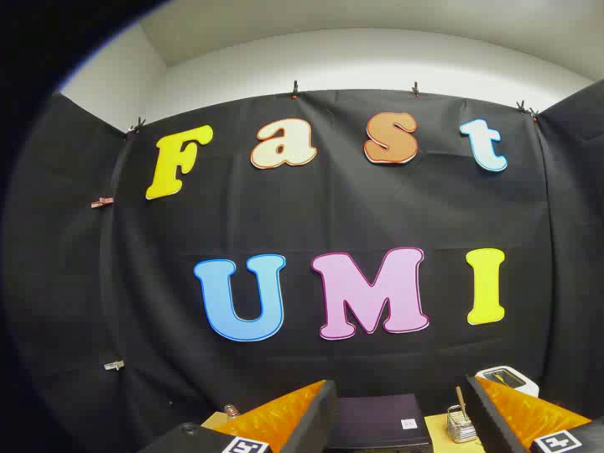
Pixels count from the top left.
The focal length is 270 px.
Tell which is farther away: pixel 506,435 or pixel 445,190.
Pixel 445,190.
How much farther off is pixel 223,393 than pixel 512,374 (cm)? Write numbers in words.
Twenty-seven centimetres.
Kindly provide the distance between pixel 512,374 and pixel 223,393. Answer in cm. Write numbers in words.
One hundred two centimetres.
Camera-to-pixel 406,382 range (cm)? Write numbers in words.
Seventy centimetres.
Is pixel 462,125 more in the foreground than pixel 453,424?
No.
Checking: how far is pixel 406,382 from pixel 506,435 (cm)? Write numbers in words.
Eighty-six centimetres.
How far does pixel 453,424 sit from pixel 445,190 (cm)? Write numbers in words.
Ninety centimetres.
